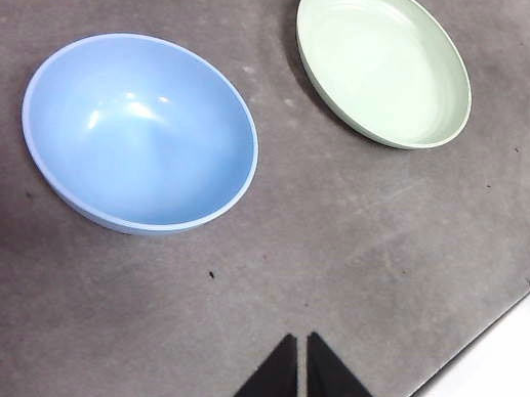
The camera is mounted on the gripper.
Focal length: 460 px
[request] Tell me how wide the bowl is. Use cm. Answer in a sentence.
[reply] Side to side, the width of the bowl is about 13.9 centimetres.
